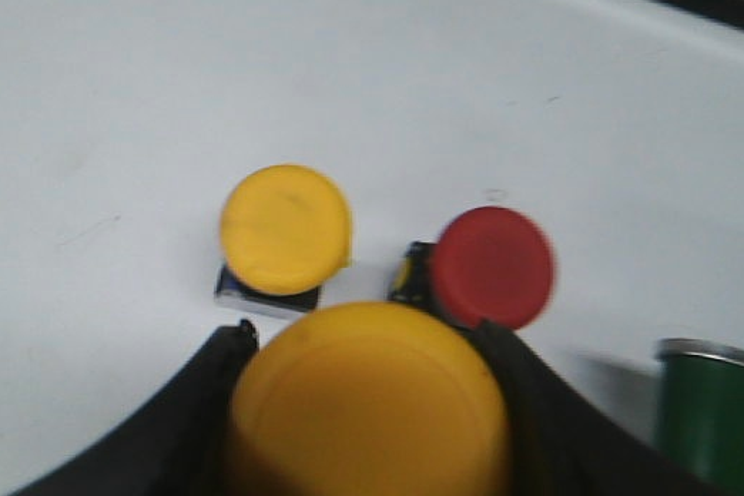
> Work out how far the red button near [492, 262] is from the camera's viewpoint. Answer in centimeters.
19.3 centimeters.
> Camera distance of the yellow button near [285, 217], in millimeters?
188 millimeters.
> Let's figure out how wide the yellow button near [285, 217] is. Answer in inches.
1.4 inches.
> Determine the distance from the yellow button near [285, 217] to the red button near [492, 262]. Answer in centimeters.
5.8 centimeters.
